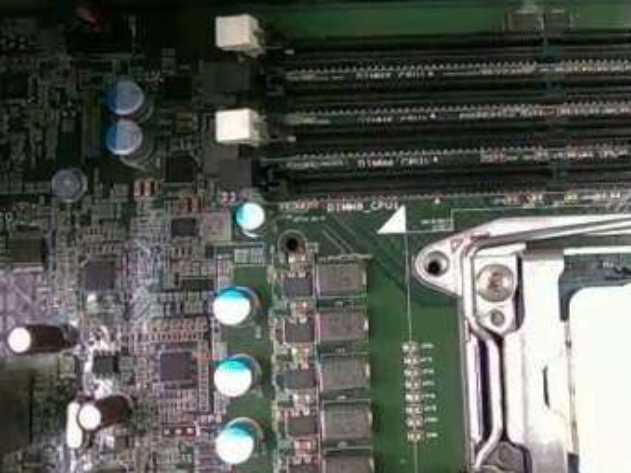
**Question:** camera to the spot at pixel (624, 351) distance pls
I need it in centimeters.
**Answer:** 15.3

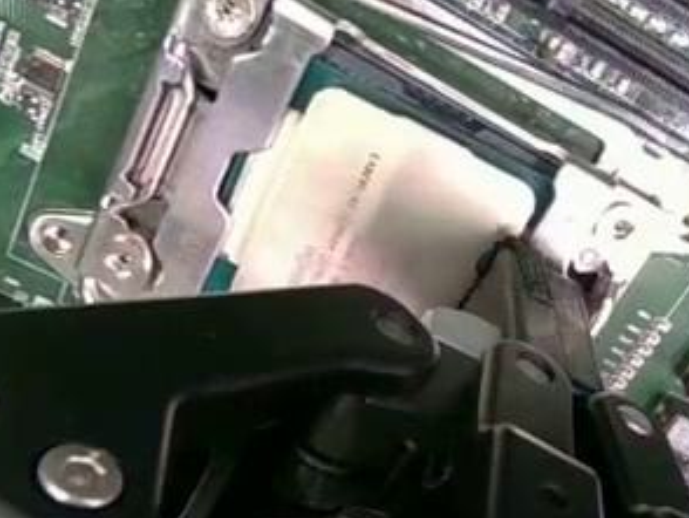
**Question:** camera to the spot at pixel (207, 491) distance pls
I need it in centimeters.
**Answer:** 10.2

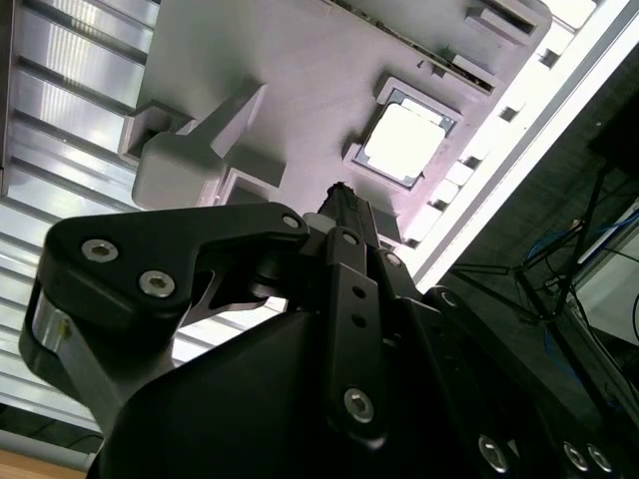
**Question:** camera to the spot at pixel (422, 284) distance pls
I need it in centimeters.
**Answer:** 34.8

